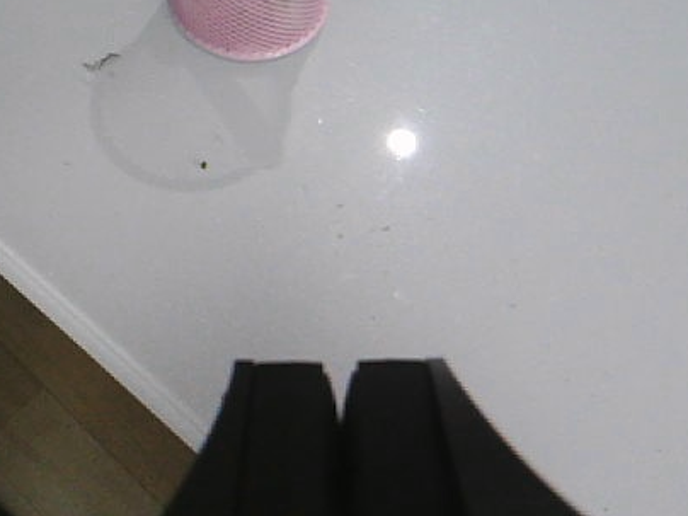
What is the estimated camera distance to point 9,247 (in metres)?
0.357

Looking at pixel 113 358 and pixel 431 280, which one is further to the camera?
pixel 431 280

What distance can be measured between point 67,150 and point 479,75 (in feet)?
0.664

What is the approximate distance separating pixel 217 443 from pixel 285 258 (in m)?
0.273

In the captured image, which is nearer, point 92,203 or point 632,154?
point 92,203

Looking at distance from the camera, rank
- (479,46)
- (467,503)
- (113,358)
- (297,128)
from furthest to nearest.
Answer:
(479,46) → (297,128) → (113,358) → (467,503)

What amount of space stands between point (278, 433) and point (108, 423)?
1.092 metres

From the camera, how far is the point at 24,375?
3.746ft

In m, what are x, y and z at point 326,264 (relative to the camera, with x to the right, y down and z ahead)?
(-0.008, 0.003, 0.368)

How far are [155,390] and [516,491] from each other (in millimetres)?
271

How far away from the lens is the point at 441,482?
0.093m

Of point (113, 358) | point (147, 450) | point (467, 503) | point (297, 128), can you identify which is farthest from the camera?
point (147, 450)

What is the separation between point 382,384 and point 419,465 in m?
0.017

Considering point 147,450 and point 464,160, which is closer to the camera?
point 464,160

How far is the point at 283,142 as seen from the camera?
0.391 metres

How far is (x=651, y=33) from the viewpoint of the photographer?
440 millimetres

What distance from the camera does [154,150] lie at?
15.04 inches

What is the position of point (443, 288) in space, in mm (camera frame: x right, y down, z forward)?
(43, 13, 369)

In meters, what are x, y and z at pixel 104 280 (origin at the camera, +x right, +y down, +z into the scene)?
(-0.101, 0.009, 0.355)

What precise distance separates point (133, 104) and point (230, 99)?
0.046 m

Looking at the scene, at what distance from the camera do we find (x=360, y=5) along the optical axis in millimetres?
428

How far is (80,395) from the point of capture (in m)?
1.138

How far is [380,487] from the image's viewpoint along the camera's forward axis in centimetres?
9.2
